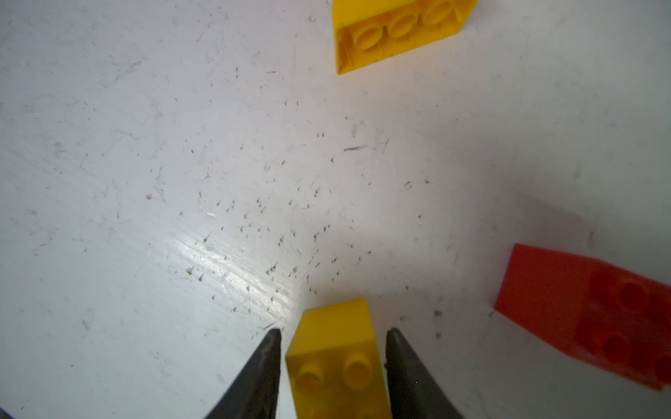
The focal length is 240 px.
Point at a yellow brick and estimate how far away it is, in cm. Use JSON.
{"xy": [334, 368], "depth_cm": 7.6}
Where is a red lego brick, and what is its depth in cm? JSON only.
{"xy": [597, 310], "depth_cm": 7.8}
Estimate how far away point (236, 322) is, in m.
0.120
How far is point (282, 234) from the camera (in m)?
0.120
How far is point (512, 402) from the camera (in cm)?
11.3
